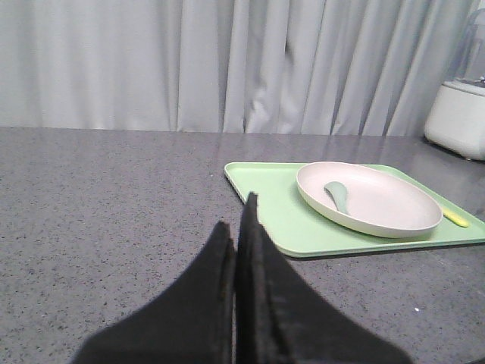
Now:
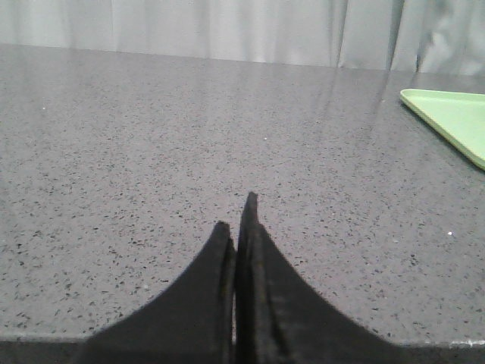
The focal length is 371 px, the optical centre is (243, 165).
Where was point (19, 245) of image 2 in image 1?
out of view
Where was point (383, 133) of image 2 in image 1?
[205, 218]
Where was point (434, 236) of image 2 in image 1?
hidden
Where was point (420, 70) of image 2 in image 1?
[246, 131]
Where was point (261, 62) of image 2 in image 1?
[100, 129]
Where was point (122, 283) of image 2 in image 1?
out of view
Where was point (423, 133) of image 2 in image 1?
[238, 212]
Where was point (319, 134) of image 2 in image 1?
[148, 227]
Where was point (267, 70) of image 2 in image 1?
[105, 140]
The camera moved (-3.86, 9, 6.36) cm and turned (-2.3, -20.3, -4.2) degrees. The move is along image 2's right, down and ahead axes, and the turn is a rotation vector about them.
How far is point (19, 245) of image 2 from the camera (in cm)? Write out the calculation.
In image 1: out of view, so can't triangulate
Estimated depth ≈ 22.3 cm
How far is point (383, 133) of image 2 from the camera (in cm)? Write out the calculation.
In image 1: (205, 218)
Lens distortion: small
Without the rotation = (205, 218) rotated by (2.3, 20.3, 4.2) degrees = (335, 206)
Disparity in y = 206 − 133 = 73 px
Pixels from centre = 206 − 165 = 41 px
Depth = (focal length × move down − pixels from centre × move ahead) / disparity = (371 × 9 − 41 × 6.36) / 73 = (3339 − 260.76) / 73 = 3078.24 / 73 = 42.2 cm
